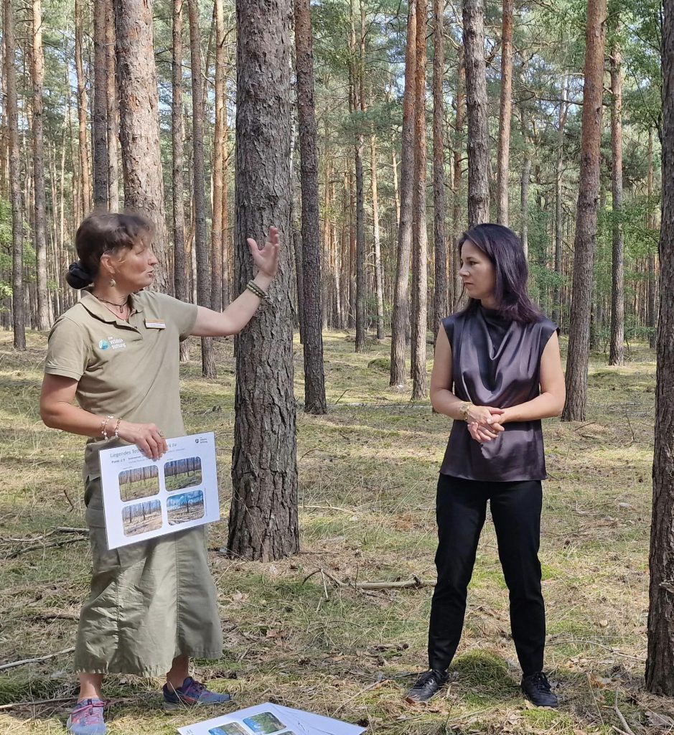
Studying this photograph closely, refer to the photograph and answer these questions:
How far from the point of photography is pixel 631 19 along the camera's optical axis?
45.9 ft

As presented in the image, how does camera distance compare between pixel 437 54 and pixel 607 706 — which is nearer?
pixel 607 706

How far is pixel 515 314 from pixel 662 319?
0.63 metres

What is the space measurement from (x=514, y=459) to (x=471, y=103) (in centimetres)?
753

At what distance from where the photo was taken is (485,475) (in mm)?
2938

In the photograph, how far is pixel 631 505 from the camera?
270 inches

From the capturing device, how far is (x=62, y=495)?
6949mm

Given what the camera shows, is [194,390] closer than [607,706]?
No

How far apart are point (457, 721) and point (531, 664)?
1.38ft

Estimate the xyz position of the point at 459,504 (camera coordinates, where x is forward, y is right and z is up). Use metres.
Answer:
(3.03, 0.53, -0.59)

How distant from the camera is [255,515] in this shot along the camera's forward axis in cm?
511

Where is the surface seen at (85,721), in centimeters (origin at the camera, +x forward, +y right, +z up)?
(283, -101, -142)

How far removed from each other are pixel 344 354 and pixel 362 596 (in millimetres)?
20124

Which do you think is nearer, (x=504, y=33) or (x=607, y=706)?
(x=607, y=706)

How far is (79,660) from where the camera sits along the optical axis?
2.81 meters

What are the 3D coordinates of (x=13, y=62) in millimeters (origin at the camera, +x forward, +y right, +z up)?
(19062, -8762, 8267)

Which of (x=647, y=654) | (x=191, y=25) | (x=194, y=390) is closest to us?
(x=647, y=654)

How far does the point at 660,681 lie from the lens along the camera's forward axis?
3078 millimetres

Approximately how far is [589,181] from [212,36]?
18053 mm

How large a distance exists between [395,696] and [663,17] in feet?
10.6

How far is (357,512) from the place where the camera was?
21.5 ft

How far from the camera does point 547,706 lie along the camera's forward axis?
3.03 m

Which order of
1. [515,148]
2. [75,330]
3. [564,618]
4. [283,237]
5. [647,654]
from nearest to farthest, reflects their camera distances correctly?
1. [75,330]
2. [647,654]
3. [564,618]
4. [283,237]
5. [515,148]
